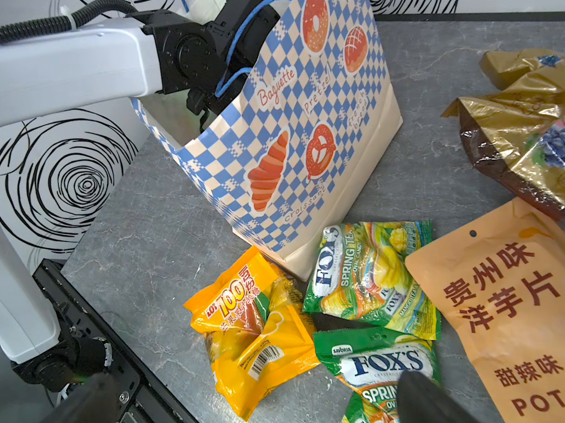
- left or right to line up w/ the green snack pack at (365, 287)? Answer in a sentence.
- To bring the tool in line with the green snack pack at (365, 287), nudge it right.
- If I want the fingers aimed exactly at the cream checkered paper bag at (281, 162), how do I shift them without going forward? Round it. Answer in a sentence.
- The in-plane displacement between the gripper axis and the cream checkered paper bag amounts to 3 cm right and 0 cm up.
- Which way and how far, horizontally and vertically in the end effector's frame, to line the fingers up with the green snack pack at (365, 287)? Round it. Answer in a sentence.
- The in-plane displacement from the gripper axis to the green snack pack at (365, 287) amounts to 13 cm right and 14 cm down.
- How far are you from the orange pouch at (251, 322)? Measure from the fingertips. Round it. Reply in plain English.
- Distance from the fingertips to the orange pouch at (251, 322): 28 cm.
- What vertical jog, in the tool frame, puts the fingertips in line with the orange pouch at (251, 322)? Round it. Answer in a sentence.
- In the tool frame, the vertical correction needed to align with the orange pouch at (251, 322) is 19 cm down.
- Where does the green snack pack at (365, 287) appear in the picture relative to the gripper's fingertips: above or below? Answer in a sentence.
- In the picture, the green snack pack at (365, 287) is above the gripper's fingertips.
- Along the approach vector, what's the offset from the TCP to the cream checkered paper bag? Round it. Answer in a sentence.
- The forward offset of the cream checkered paper bag from the gripper's fingertips along the approach axis is 21 cm.
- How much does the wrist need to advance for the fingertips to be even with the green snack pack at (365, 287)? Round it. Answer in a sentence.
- Depth-wise, along the approach, the green snack pack at (365, 287) lies in front of the fingers by 21 cm.
